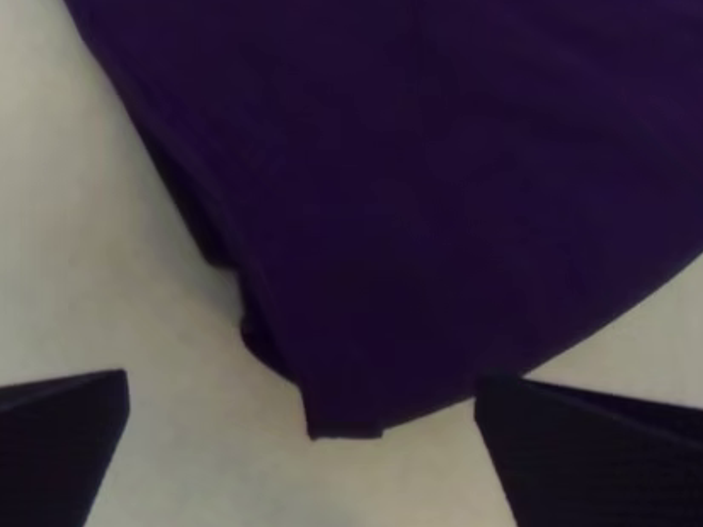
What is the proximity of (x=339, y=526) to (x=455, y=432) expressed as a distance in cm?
5.4

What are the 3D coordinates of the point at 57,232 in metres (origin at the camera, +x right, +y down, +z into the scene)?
(-0.090, -0.009, 0.165)

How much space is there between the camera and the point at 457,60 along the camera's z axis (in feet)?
0.63

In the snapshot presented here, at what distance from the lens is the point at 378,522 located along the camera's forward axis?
202 millimetres

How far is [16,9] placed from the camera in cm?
15.5

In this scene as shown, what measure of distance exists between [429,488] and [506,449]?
0.12m

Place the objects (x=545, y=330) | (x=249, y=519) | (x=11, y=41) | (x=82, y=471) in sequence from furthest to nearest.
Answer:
(x=545, y=330)
(x=249, y=519)
(x=11, y=41)
(x=82, y=471)

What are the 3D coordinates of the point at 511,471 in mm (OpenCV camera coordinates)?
(29, 38, 100)

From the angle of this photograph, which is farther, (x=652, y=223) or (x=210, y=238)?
(x=652, y=223)

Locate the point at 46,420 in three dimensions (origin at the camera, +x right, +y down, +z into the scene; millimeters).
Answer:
(-43, 23, 74)

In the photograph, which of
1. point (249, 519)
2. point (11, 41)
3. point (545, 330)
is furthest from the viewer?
point (545, 330)

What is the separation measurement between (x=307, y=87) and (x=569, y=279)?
120mm

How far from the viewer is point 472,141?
19.6 cm

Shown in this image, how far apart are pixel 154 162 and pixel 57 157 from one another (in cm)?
3.1

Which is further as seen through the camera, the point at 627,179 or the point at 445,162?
the point at 627,179

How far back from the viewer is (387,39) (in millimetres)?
185

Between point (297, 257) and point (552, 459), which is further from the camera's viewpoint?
point (297, 257)

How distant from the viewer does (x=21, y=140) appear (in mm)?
160

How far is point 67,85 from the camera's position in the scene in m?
0.16

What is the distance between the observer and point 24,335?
0.536 ft

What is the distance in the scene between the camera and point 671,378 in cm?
24.2

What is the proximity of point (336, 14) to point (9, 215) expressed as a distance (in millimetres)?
123

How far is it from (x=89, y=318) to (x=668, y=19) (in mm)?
263
